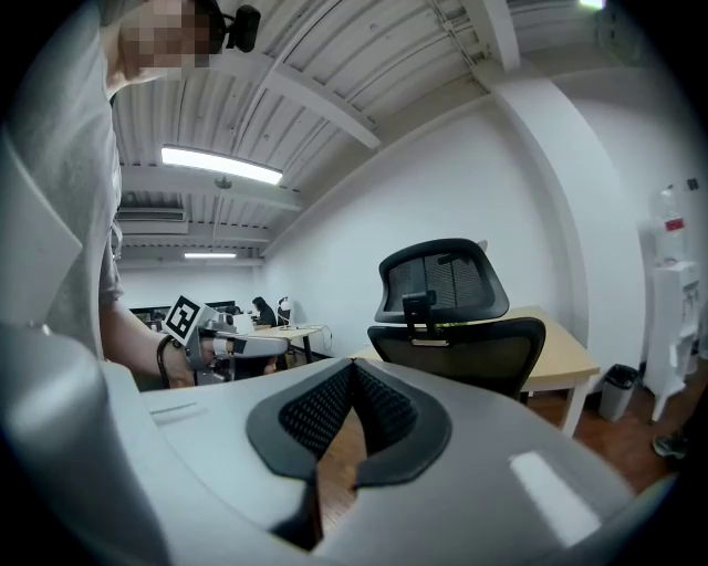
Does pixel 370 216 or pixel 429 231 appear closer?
pixel 429 231

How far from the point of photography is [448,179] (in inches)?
49.51

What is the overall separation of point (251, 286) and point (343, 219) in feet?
13.241

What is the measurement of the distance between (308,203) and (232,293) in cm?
361.7

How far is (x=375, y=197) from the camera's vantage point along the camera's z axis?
5.917ft

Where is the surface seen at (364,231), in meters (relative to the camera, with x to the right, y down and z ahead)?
(0.106, -0.551, 1.950)

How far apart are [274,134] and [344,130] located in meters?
0.805

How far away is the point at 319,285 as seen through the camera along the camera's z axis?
102.90 inches

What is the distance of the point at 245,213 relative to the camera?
285.5cm

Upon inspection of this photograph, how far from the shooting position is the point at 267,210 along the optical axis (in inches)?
116.83

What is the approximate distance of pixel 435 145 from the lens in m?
1.270

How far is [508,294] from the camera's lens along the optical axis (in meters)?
1.022

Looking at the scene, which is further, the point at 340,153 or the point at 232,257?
the point at 232,257

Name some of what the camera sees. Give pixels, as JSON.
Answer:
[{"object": "chair", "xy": [454, 315]}]

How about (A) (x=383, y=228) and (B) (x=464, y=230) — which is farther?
(A) (x=383, y=228)

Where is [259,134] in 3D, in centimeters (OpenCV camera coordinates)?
(-107.3, -160.0, 135.8)

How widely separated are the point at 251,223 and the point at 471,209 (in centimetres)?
396.0

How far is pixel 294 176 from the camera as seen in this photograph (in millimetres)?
2230
